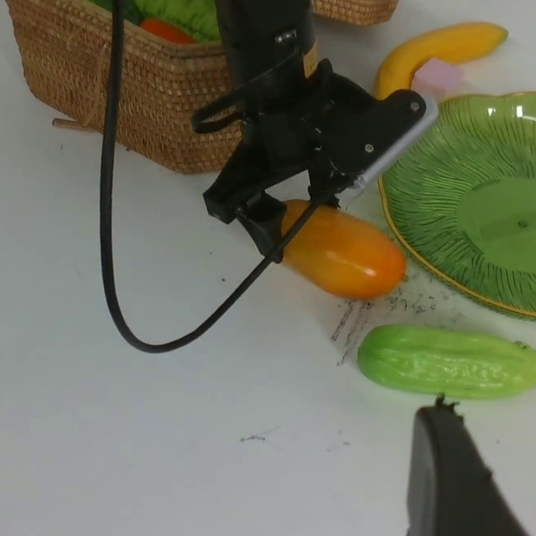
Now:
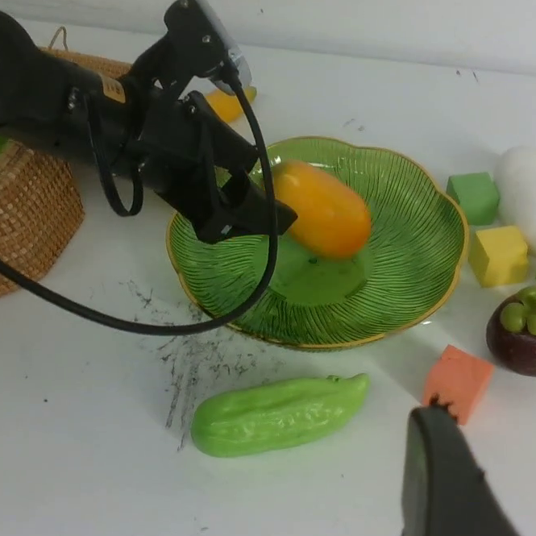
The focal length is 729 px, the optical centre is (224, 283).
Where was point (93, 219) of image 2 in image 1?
hidden
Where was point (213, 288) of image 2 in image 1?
[411, 222]
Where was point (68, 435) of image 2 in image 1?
[237, 318]
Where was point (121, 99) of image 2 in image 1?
moved
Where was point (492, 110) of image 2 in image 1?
out of view
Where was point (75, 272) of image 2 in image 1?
hidden
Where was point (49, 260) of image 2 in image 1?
hidden
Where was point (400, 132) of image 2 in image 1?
out of view
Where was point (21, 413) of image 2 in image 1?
[198, 285]
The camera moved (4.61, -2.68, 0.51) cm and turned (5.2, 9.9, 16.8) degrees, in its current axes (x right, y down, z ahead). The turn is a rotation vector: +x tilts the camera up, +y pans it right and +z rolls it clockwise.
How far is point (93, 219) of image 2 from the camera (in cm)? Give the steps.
Same point in image 1: hidden, so can't triangulate
Depth by eye: about 70.8 cm
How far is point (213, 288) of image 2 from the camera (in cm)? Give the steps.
Same point in image 1: (411, 222)
Lens distortion: small
With the camera's turn undone = (411, 222) rotated by (-5.2, -9.9, -16.8) degrees = (267, 257)
Parallax in x = 267 - 213 = 54 px
Pixels from centre = 267 - 224 = 43 px
Depth = (focal length * move right - pixels from centre * move ahead) / parallax = (729 * 4.61 - 43 * 0.51) / 54 = (3360.69 - 21.93) / 54 = 3338.76 / 54 = 61.8 cm
